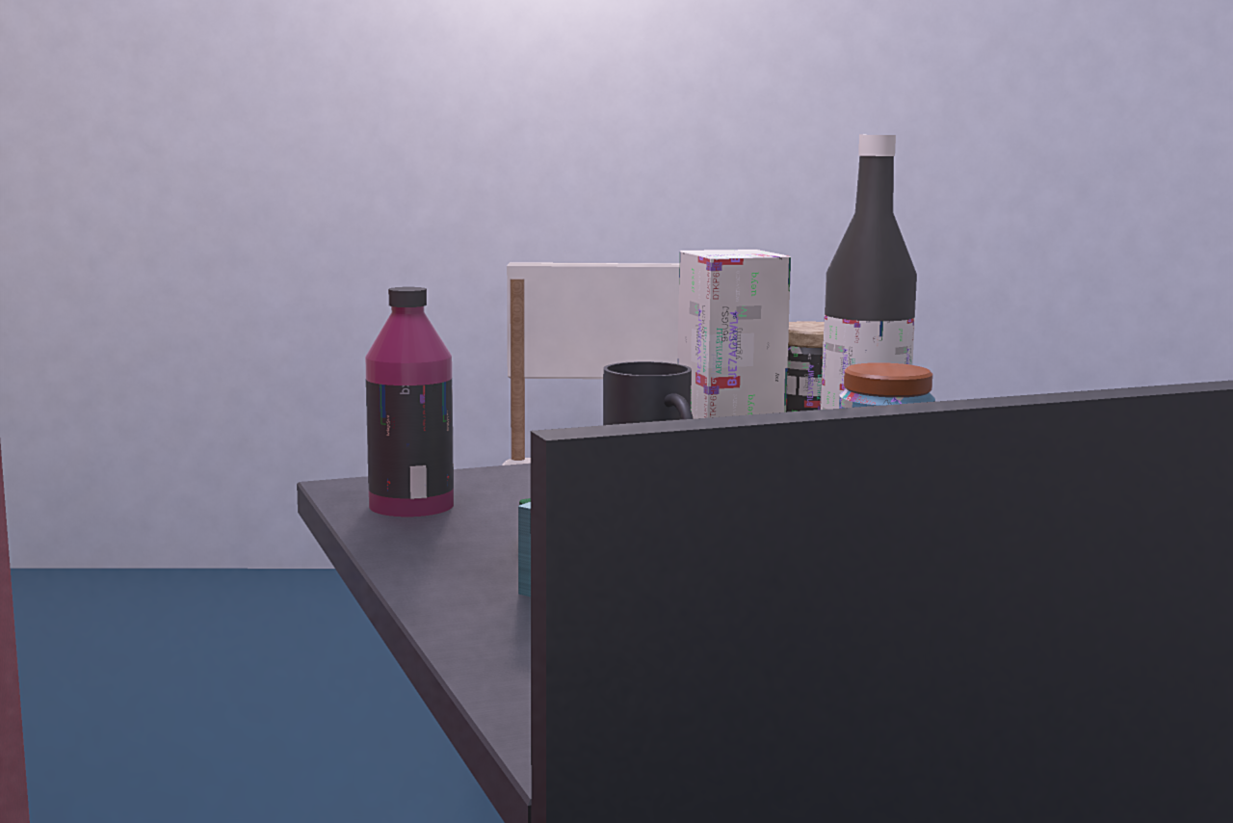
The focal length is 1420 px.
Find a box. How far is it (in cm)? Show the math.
Location: (734, 331)
Edges: (678, 333), (787, 335)
Span in pixels = sqrt((787 - 678)**2 + (335 - 333)**2) = 109 px
True span ~ 10.0 cm
Distance = focal length * true span / span in pixels = 1420 * 10.0 / 109 = 130.3 cm
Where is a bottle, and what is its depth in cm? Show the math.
Location: (409, 412)
Edges: (407, 287), (410, 515)
Span in pixels = sqrt((410 - 407)**2 + (515 - 287)**2) = 228 px
True span ~ 18.0 cm
Distance = focal length * true span / span in pixels = 1420 * 18.0 / 228 = 112.1 cm
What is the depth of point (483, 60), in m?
3.382
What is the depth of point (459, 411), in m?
3.547
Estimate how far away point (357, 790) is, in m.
2.406
